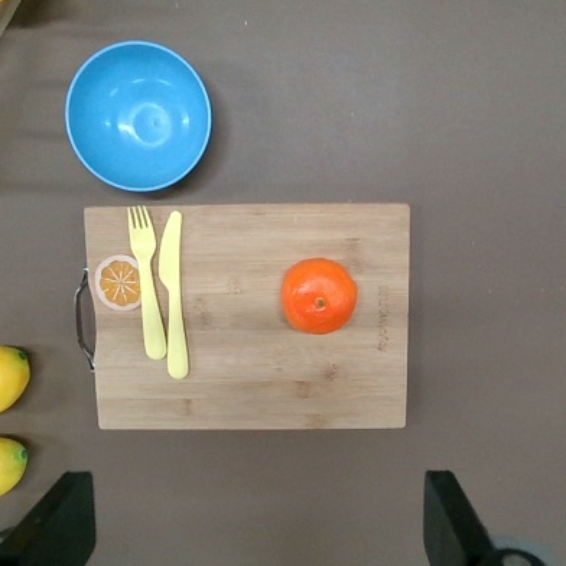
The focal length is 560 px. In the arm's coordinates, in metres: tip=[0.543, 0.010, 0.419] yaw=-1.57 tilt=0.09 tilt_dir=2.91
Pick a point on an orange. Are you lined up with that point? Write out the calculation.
Orange: at (318, 288)
Going straight down, the gripper lands at: (293, 267)
Gap right in the image: about 0.023 m
Gap up in the image: about -0.015 m
Image right, in the arm's axes = (cos(yaw), sin(yaw)) = (cos(-1.57), sin(-1.57)) = (0.001, -1.000)
Image up, in the arm's axes = (-sin(yaw), cos(yaw)) = (1.000, 0.001)
Move = gap right * image right + gap up * image up = 0.023 * (0.001, -1.000) + (-0.015) * (1.000, 0.001) = (-0.015, -0.023) m
New position = tip + move = (0.543, 0.010) + (-0.015, -0.023) = (0.528, -0.013) m
Length of the move = sqrt((-0.015)^2 + (-0.023)^2) = 0.027 m
Lined up (within 0.02 m)? 0.027 >= 0.02, so no
